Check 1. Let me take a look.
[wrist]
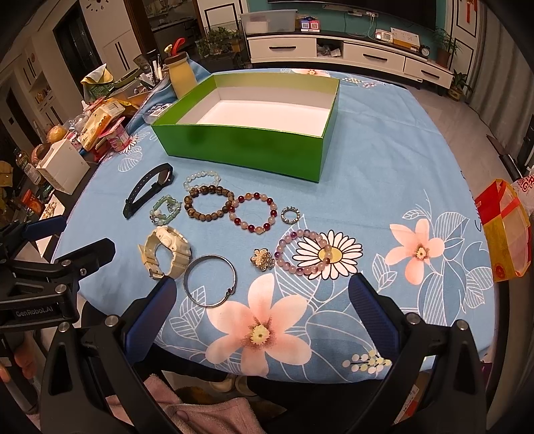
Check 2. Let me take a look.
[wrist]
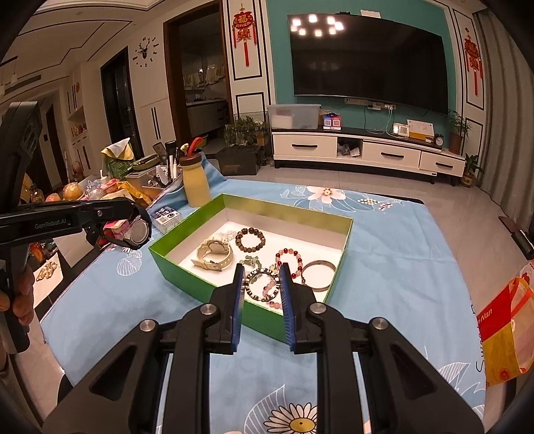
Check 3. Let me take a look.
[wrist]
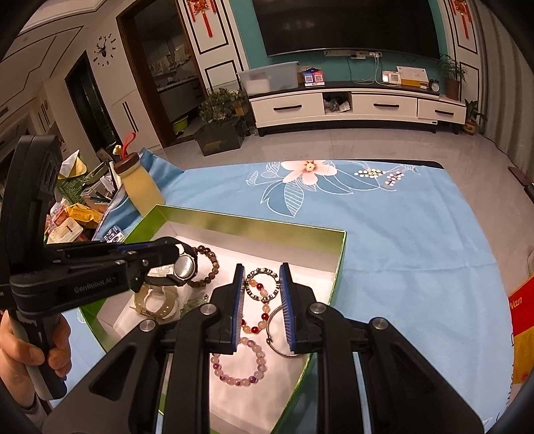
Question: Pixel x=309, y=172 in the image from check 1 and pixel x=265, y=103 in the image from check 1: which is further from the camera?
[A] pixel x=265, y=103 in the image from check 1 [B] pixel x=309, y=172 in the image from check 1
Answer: A

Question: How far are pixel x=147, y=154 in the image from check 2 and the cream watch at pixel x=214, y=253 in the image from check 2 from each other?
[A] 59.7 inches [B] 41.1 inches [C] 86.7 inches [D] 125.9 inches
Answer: D

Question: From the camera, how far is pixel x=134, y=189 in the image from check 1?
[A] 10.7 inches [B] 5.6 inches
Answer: A

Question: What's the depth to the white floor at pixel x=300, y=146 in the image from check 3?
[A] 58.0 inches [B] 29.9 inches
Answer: A

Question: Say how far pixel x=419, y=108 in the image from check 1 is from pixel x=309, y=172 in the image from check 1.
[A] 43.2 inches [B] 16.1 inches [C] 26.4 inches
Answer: B

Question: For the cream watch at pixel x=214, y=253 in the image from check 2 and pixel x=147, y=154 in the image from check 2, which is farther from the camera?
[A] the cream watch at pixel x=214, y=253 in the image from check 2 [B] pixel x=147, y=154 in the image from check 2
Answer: B

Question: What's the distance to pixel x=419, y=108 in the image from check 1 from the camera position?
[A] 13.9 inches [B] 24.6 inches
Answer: A

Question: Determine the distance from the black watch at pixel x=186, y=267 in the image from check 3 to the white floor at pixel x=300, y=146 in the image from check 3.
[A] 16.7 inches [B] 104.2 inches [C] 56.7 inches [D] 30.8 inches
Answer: C

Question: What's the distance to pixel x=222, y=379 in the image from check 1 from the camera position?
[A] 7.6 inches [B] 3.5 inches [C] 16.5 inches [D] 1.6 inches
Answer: C

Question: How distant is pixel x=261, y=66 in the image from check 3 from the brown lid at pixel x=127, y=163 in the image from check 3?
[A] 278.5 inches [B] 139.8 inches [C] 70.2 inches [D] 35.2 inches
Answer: C

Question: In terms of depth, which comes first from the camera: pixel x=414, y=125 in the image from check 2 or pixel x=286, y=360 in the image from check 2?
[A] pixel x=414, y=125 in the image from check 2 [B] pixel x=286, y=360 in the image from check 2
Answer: B

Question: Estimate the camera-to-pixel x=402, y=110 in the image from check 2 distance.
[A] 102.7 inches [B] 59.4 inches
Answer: B

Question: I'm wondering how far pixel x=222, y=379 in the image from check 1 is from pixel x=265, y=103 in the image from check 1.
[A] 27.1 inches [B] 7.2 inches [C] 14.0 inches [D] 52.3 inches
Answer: A

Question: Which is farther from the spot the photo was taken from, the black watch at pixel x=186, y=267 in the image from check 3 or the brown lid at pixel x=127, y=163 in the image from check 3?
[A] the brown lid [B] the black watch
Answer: A

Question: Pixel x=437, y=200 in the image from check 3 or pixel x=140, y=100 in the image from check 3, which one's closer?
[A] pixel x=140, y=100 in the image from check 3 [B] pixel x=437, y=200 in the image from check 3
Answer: B

